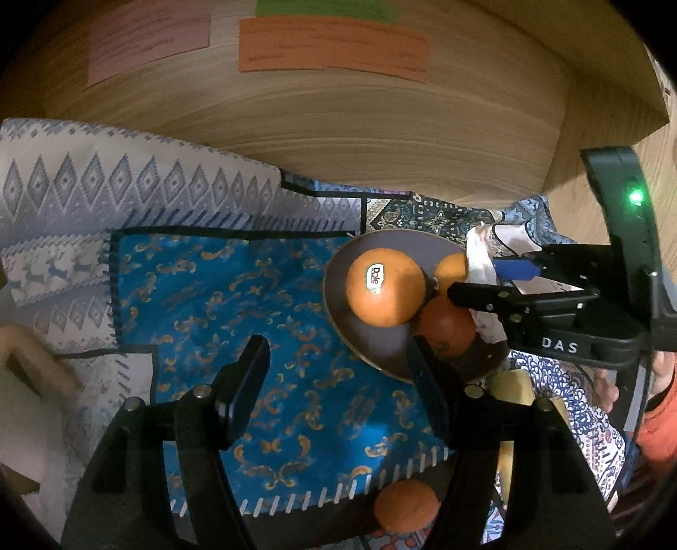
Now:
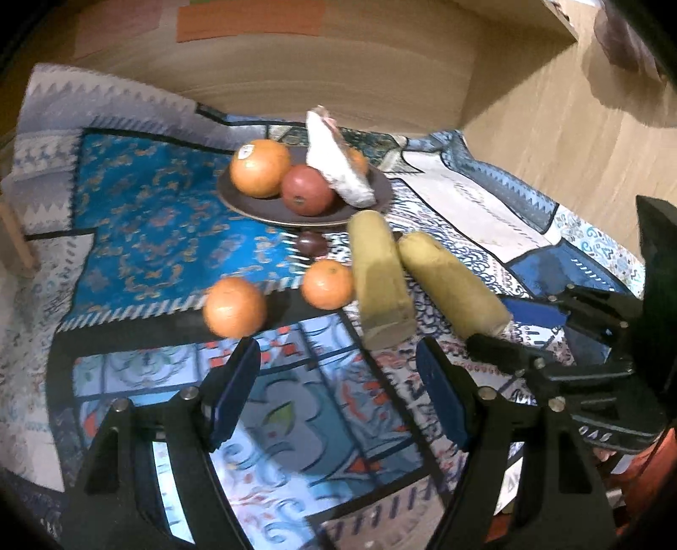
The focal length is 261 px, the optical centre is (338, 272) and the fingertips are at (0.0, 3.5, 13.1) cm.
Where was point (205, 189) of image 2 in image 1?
[301, 299]
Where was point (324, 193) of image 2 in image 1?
[469, 338]
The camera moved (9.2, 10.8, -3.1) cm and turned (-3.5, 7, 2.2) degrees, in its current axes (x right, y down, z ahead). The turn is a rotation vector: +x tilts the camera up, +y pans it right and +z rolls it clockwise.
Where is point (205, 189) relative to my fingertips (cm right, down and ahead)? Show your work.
Same point in image 1: (301, 299)
Lens distortion: too large to triangulate
Depth ≈ 26.2 cm
Right of the camera ≈ -15.4 cm
Down from the camera ≈ -9.6 cm
From the fingertips = (right, down, depth) - fingertips = (-15.4, -9.6, 26.2) - (0.0, 3.5, 13.1) = (-15.4, -13.1, 13.1) cm
Would the fingertips close on that exact spot? no
